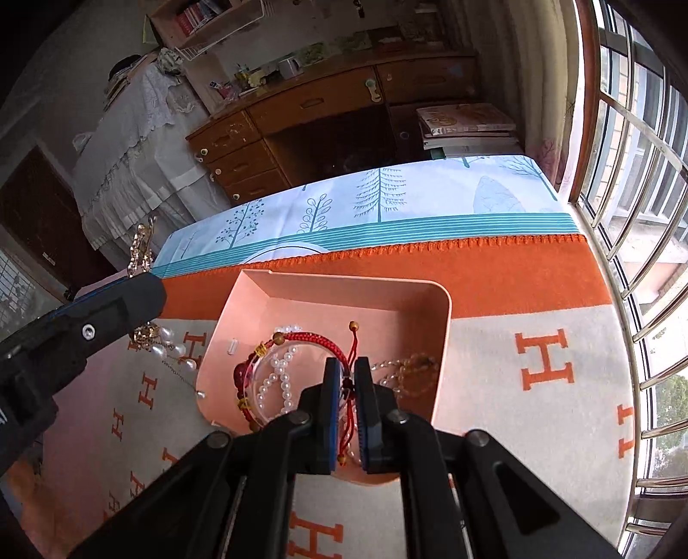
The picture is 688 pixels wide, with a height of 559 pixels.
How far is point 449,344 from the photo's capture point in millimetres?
181

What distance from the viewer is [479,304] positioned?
0.614 feet

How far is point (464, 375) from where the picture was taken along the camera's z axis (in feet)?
0.545

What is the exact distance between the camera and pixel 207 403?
175 mm

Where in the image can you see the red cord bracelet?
[297, 370]

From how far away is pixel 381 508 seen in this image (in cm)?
13.5

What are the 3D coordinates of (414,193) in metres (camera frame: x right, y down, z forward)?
(0.079, -0.116, 0.276)

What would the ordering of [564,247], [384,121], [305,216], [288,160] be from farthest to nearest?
[288,160], [384,121], [305,216], [564,247]

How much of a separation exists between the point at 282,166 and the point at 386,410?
3.697 feet

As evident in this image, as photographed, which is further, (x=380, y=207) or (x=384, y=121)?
(x=384, y=121)

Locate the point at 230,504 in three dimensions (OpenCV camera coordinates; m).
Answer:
(-0.032, 0.058, 0.051)

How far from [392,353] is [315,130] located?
115.1 centimetres

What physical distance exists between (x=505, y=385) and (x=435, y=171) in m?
0.254

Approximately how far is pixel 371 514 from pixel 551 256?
10.03 inches

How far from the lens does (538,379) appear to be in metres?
0.143

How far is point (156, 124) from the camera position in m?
0.776

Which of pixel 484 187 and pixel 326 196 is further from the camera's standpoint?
pixel 326 196

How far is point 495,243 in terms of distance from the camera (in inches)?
8.18
